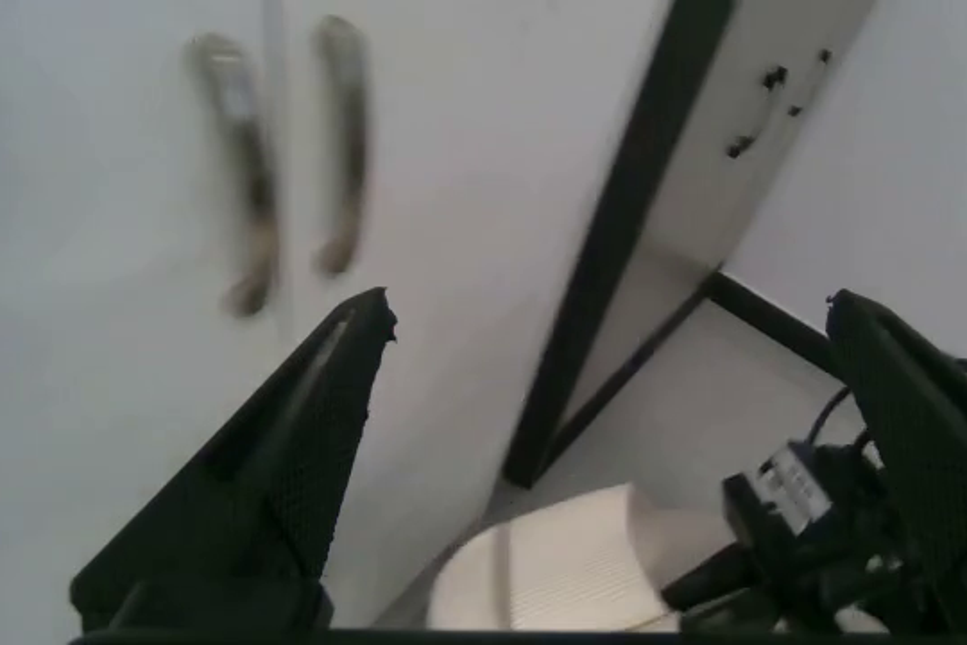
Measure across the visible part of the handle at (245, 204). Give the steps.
Real span: about 10.9 cm
Opposite edges: (223, 36), (260, 309)
Span in the image = sqrt((260 - 223)^2 + (309 - 36)^2) = 275 px
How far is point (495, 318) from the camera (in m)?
0.47
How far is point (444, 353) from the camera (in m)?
0.43
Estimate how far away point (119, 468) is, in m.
0.23
